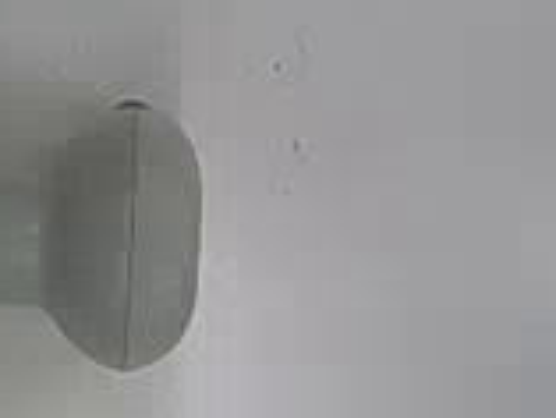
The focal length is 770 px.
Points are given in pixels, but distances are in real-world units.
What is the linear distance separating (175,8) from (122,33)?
2.2 centimetres

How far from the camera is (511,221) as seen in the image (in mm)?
375

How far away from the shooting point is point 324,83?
11.65 inches

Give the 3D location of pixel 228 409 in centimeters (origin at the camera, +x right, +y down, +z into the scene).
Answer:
(-1.9, 7.3, 28.1)

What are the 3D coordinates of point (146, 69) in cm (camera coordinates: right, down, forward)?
(-4.3, -4.5, 24.7)

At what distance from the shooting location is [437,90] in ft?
1.102

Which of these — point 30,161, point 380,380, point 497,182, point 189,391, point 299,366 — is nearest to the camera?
point 30,161

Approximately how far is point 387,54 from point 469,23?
5.1 cm

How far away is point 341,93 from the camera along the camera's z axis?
30.2 centimetres

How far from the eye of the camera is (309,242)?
0.298 meters

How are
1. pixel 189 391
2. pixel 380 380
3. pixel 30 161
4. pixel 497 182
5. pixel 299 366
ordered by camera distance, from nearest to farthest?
1. pixel 30 161
2. pixel 189 391
3. pixel 299 366
4. pixel 380 380
5. pixel 497 182

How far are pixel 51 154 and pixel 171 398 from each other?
9.6 cm

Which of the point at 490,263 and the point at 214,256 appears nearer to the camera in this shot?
the point at 214,256

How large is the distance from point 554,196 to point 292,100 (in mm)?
169

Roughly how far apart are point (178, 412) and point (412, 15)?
0.596ft

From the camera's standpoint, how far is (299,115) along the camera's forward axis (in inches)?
11.40

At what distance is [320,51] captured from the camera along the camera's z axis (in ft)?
0.963

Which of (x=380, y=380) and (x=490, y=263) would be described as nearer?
(x=380, y=380)

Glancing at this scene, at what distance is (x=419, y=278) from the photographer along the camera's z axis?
0.339 metres

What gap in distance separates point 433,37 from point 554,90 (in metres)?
0.087

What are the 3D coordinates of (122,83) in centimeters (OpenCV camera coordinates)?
(-5.0, -4.0, 24.2)

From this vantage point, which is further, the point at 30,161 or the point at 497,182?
the point at 497,182

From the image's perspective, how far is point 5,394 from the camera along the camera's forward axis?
22.5 cm
